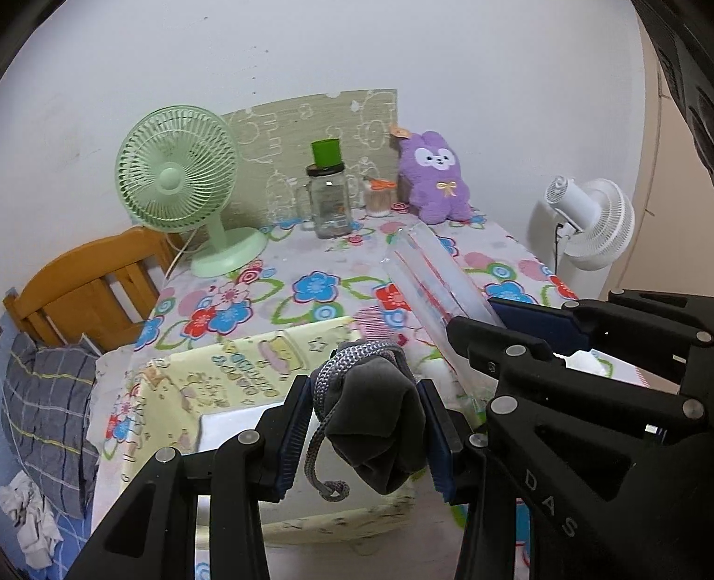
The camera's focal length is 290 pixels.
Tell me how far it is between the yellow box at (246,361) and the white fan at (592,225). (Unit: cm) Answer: About 85.2 cm
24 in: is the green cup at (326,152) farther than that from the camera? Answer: No
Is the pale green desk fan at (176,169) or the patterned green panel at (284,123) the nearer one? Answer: The pale green desk fan
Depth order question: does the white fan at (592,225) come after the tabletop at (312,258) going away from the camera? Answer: Yes
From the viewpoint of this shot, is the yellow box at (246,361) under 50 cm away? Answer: Yes
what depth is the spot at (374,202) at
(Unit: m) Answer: About 0.596 m
